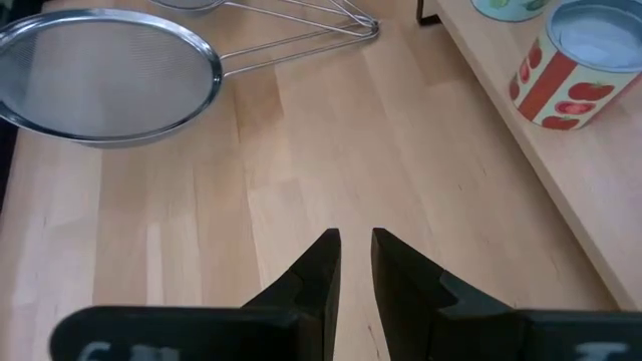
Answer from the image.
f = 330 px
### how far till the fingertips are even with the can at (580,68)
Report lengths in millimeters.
Close to 97 mm.

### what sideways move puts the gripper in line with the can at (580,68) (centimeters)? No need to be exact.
13 cm right.

